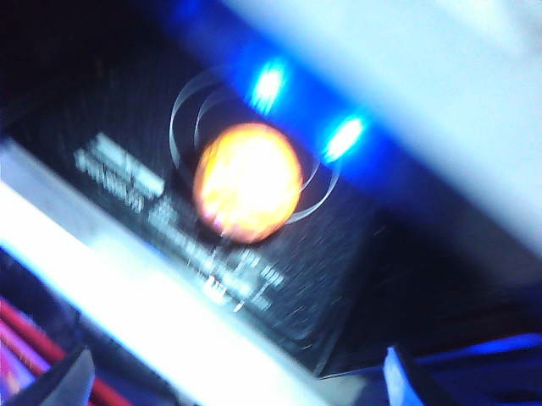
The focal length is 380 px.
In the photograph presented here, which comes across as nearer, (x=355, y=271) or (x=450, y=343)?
(x=450, y=343)

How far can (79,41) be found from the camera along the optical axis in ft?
0.990

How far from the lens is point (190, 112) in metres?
0.338

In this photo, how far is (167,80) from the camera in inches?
13.54

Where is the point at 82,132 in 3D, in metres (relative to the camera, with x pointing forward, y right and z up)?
(0.295, -0.147, 0.053)

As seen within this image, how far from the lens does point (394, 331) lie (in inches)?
8.83

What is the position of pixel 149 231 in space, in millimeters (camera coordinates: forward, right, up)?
(283, -93, -22)

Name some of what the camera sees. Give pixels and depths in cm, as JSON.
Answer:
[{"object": "orange", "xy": [247, 181], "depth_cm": 24.7}]

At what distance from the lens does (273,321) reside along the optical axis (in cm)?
28.4

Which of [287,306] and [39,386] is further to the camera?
[287,306]

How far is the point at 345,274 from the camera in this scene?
32.0 cm

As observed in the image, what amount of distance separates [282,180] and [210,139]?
0.108 meters

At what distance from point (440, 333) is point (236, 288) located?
14.8cm

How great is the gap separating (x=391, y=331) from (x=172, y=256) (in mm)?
158

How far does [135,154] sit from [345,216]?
185 millimetres

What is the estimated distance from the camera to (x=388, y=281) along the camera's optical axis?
27.7 centimetres

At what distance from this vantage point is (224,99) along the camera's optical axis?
354 millimetres

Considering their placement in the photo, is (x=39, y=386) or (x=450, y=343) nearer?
(x=39, y=386)
